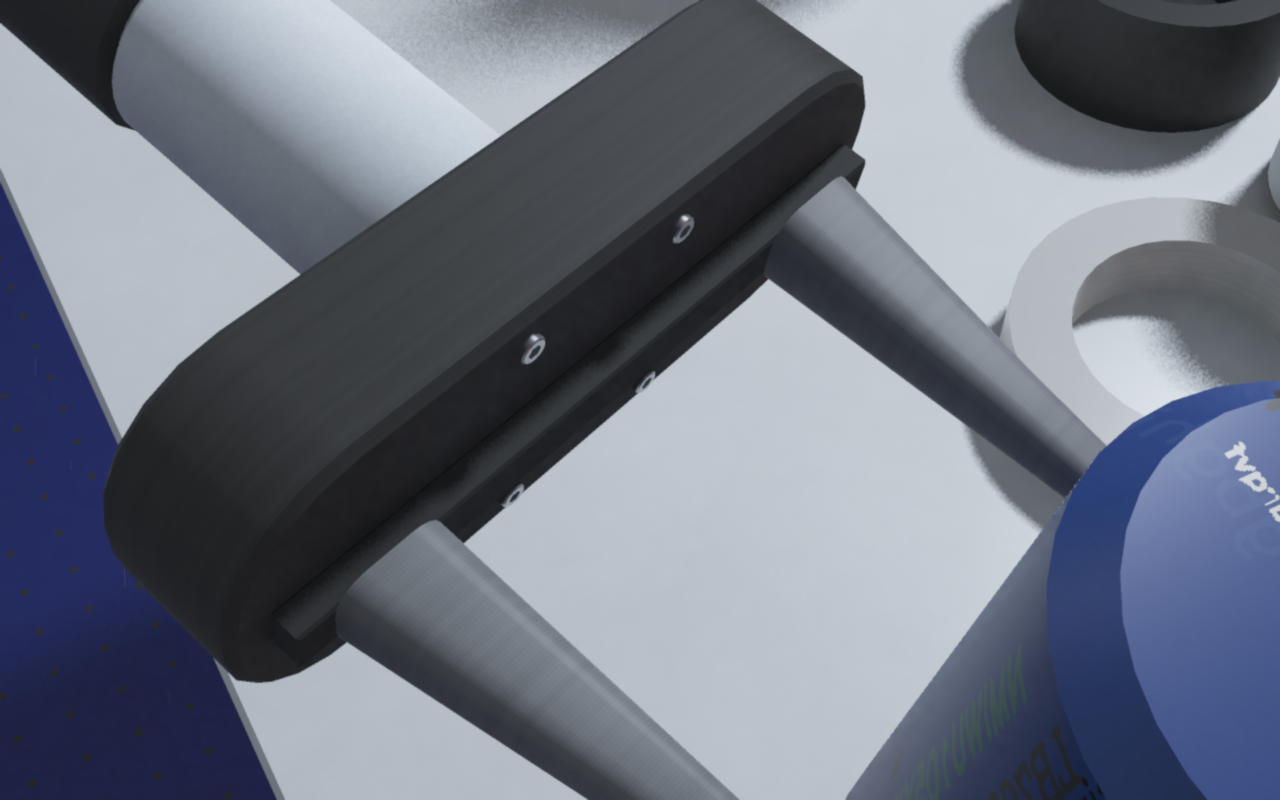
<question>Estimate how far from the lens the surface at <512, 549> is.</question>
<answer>Roughly 45 cm.</answer>
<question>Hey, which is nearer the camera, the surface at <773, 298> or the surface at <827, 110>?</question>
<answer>The surface at <827, 110>.</answer>
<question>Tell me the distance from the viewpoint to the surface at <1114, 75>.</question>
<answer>Roughly 54 cm.</answer>
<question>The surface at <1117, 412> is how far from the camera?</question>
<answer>Roughly 45 cm.</answer>
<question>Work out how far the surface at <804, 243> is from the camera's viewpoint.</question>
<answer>Roughly 26 cm.</answer>
